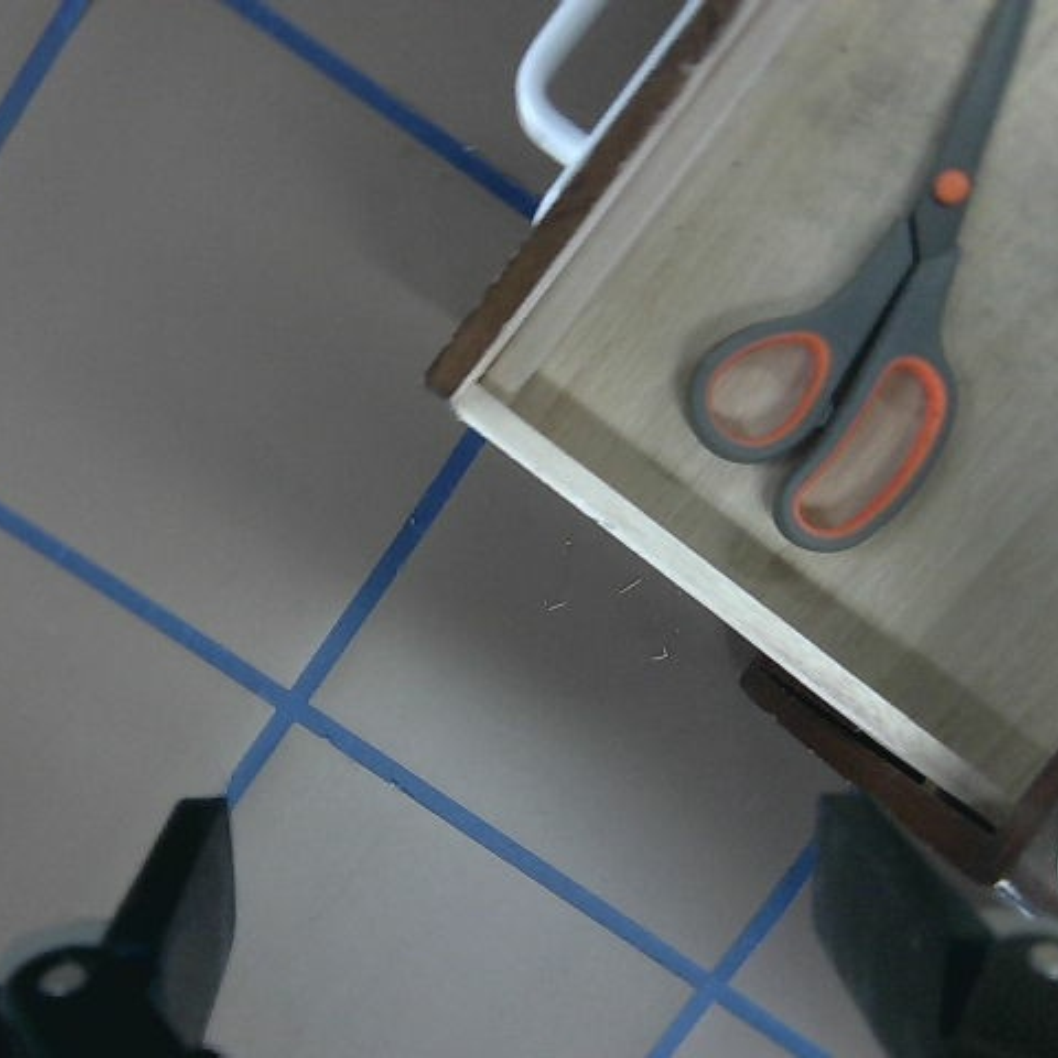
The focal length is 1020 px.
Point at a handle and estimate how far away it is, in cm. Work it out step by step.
Position in the image: (876, 452)
Edges: (851, 383), (944, 440)
Apparent size = √((944 − 851)² + (440 − 383)²) = 109 px
Actual size ≈ 3.6 cm
Distance = focal length × actual size / apparent size = 1020 × 3.6 / 109 = 33.7 cm
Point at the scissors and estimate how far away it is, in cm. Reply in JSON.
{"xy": [856, 369], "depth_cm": 33.8}
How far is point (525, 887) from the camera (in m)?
0.461
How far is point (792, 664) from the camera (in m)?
0.313
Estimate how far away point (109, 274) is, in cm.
43.9
